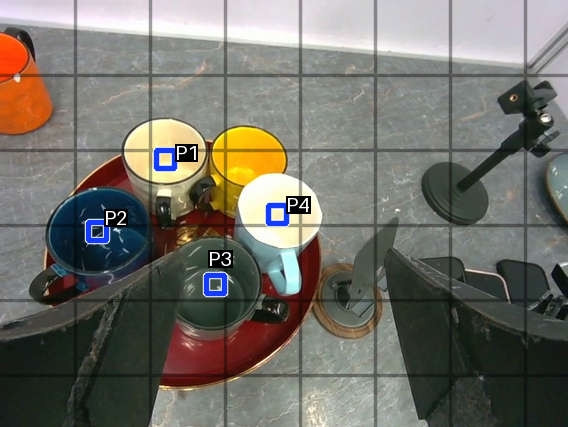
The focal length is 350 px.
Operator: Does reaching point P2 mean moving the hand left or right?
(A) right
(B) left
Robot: B
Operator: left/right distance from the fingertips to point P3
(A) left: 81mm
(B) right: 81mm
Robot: A
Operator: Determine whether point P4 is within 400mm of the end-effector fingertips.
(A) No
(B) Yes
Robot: B
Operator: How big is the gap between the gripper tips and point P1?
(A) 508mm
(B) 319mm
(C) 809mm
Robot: B
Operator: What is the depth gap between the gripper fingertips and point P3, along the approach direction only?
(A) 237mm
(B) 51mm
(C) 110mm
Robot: C
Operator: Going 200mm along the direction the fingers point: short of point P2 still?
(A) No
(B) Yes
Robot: A
